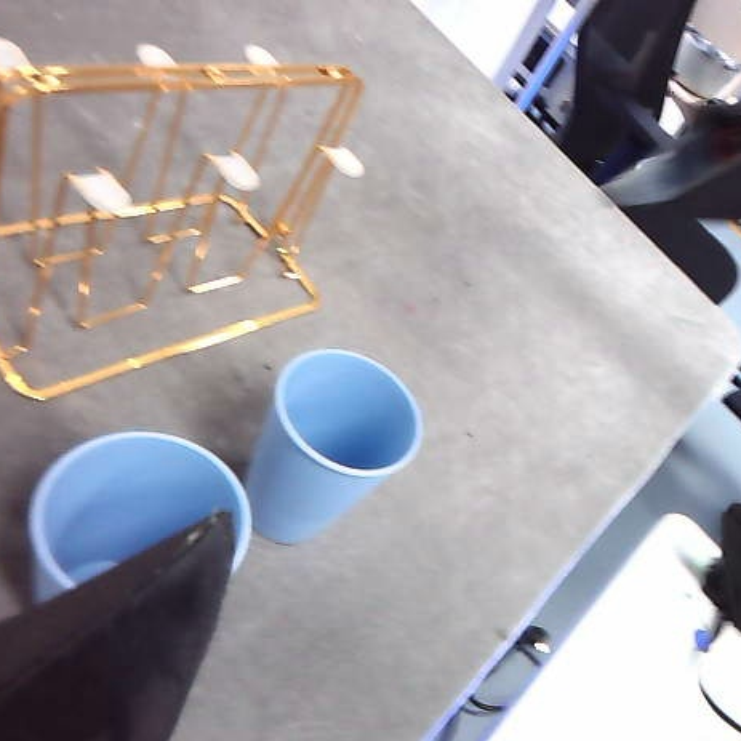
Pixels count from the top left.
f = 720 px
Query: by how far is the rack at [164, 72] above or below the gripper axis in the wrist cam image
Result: Up by 9.2 cm
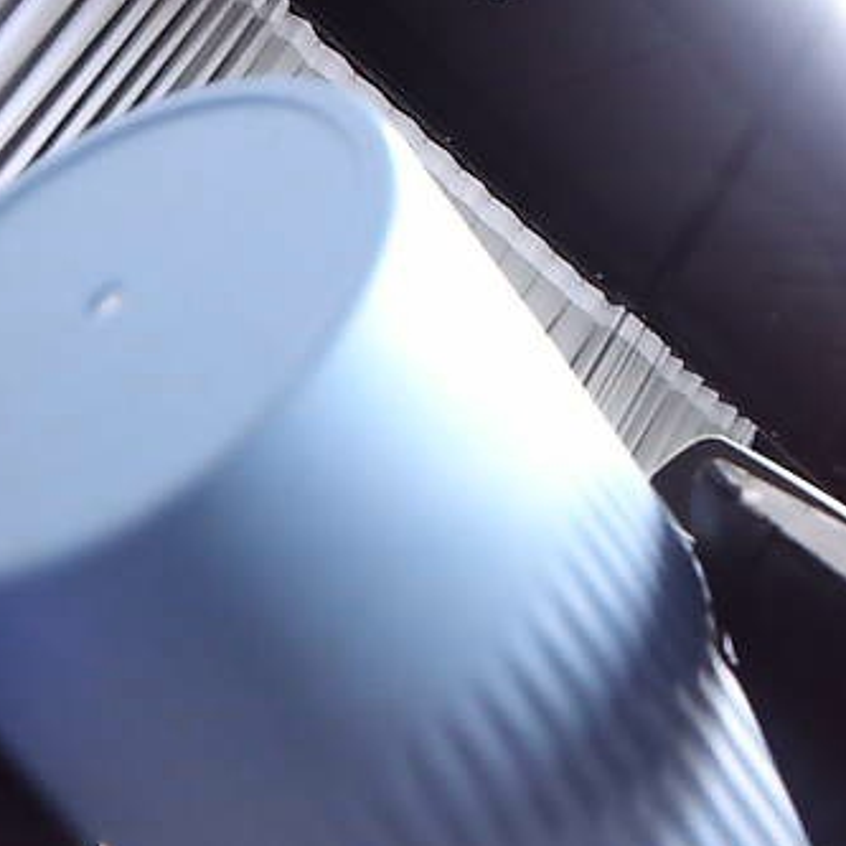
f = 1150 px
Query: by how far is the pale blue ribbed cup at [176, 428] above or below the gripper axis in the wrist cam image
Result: Up by 3.0 cm
